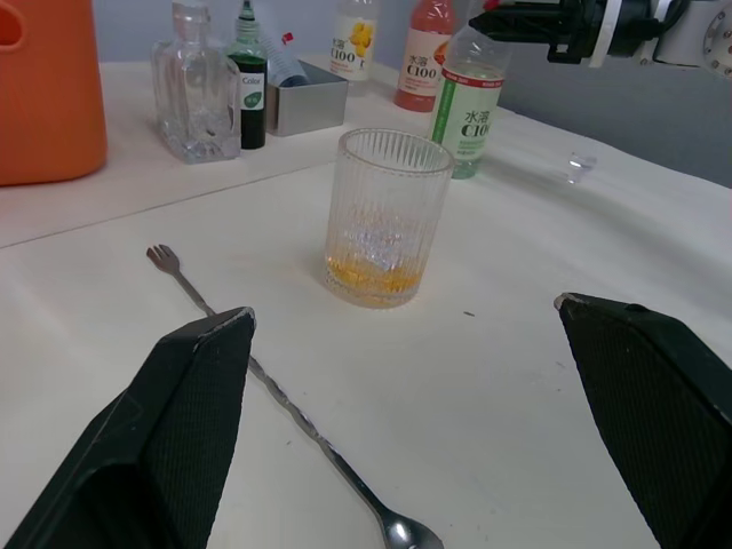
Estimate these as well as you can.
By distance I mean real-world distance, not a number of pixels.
The vector from point 251,324 to point 161,53 has a length of 377 mm.
Point 140,394 lies at roughly 65 mm from the camera.
Comparing point 490,292 with point 416,199, the object at greater depth is point 490,292.
In camera coordinates, point 428,405 has a depth of 226 mm.
The 3D distance between point 416,199 and point 693,312 comes to 249 mm.
Measured from the camera, the closer of point 693,312 and point 251,324 is point 251,324.
Looking through the camera, point 161,53 is about 382 mm away.
